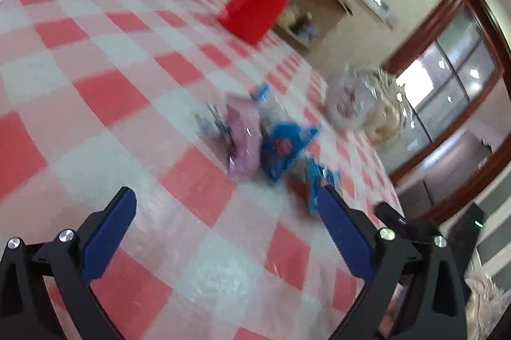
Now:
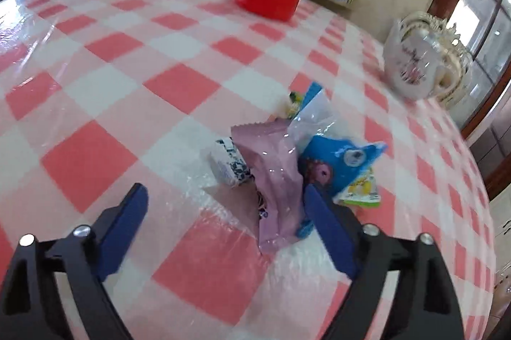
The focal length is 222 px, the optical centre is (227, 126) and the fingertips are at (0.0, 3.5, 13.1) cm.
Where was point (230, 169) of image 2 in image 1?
[214, 124]
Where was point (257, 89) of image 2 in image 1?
[226, 85]
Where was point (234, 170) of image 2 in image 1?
[216, 124]
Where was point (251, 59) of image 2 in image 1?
[223, 64]
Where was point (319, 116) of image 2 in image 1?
[274, 105]
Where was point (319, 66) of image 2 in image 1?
[271, 84]
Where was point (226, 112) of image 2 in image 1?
[206, 93]
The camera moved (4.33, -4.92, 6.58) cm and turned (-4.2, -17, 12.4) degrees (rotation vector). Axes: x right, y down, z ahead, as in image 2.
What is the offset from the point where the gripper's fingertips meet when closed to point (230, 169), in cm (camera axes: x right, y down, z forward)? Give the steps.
Match in image 1: (214, 124)
Lens distortion: small
Without the rotation = (214, 124) rotated by (4.2, 17, -12.4) degrees = (279, 103)
Shift in y = 103 − 169 = -66 px
Pixels from centre = 103 − 126 = -23 px
Depth = (focal length × move down − pixels from centre × move ahead) ÷ shift = (222 × (-4.92) − (-23) × 6.58) ÷ (-66) = (-1092.24 − (-151.34)) ÷ (-66) = -940.9 ÷ (-66) = 14.3 cm
Right of the camera = (x − centre x) × depth ÷ focal length = (230 − 227) × 14.3 ÷ 222 = 0.2 cm
Down from the camera = (y − centre y) × depth ÷ focal length = (169 − 126) × 14.3 ÷ 222 = 2.8 cm
From the fingertips = (right, down, depth) − fingertips = (0.2, 2.8, 14.3) − (0.0, 3.5, 13.1) = (0.2, -0.7, 1.2) cm
Would closing now pinch that exact spot? maybe
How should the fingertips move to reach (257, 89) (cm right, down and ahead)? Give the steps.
Match in image 1: (226, 85)
Lens distortion: small
Without the rotation = (226, 85) rotated by (4.2, 17, -12.4) degrees = (282, 60)
Shift in y = 60 − 89 = -29 px
Pixels from centre = 60 − 126 = -66 px
Depth = (focal length × move down − pixels from centre × move ahead) ÷ shift = (222 × (-4.92) − (-66) × 6.58) ÷ (-29) = (-1092.24 − (-434.28)) ÷ (-29) = -657.96 ÷ (-29) = 22.7 cm
Right of the camera = (x − centre x) × depth ÷ focal length = (257 − 227) × 22.7 ÷ 222 = 3.1 cm
Down from the camera = (y − centre y) × depth ÷ focal length = (89 − 126) × 22.7 ÷ 222 = -3.8 cm
From the fingertips = (right, down, depth) − fingertips = (3.1, -3.8, 22.7) − (0.0, 3.5, 13.1) = (3.1, -7.3, 9.6) cm
Would closing now pinch that exact spot? no
